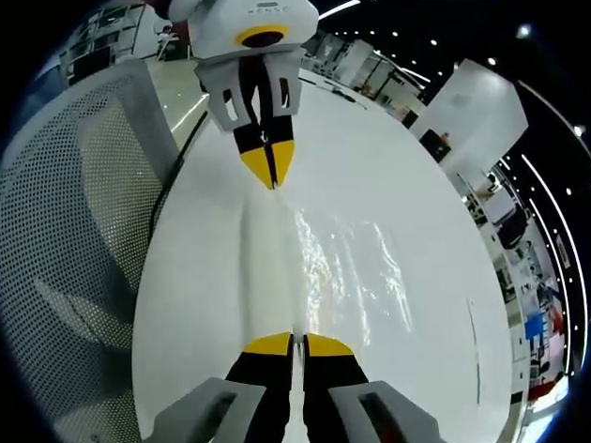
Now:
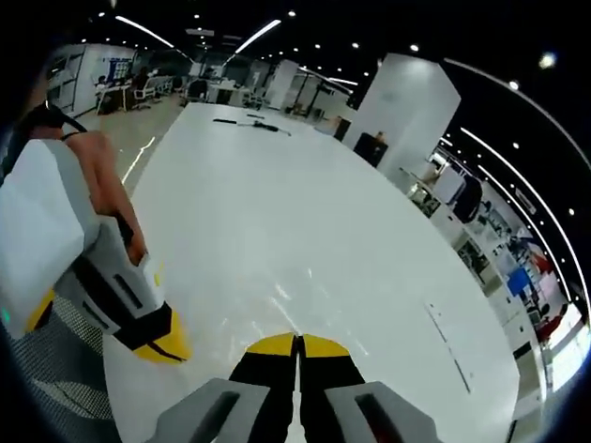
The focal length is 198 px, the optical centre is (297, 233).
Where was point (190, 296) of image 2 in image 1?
[272, 217]
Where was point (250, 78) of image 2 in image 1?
[322, 50]
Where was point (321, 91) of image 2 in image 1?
[392, 79]
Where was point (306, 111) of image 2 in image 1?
[373, 94]
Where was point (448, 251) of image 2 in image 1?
[489, 266]
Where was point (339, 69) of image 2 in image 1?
[413, 62]
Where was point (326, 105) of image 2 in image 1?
[395, 94]
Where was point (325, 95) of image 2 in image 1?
[395, 83]
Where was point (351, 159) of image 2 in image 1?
[416, 149]
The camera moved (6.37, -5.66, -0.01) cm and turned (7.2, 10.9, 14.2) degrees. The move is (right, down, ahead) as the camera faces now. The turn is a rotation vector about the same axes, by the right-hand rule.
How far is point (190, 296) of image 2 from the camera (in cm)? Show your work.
Same point in image 1: (272, 217)
Lens distortion: too large to triangulate
Depth ≈ 21.4 cm
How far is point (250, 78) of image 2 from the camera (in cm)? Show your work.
Same point in image 1: (322, 50)
Lens distortion: too large to triangulate
Depth ≈ 362.3 cm
